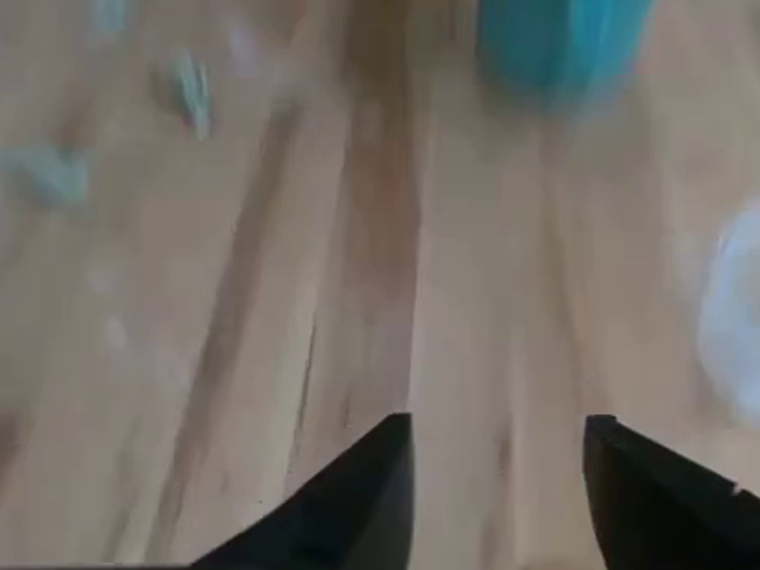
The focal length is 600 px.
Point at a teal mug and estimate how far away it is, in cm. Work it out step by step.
Location: (557, 45)
Edges: (479, 50), (635, 50)
Span in the image = 635 - 479 = 156 px
Actual span: about 9.1 cm
Depth = focal length * actual span / span in the image = 600 * 9.1 / 156 = 35.0 cm
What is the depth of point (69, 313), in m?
0.25
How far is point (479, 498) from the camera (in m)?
0.23
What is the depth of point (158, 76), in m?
0.33
